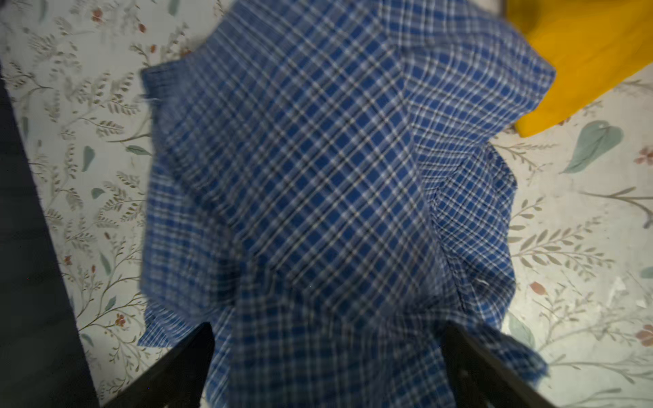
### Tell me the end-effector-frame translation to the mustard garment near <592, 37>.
13.8 cm right; 10.6 cm up; 7.7 cm forward.

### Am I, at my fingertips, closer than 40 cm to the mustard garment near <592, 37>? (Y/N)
Y.

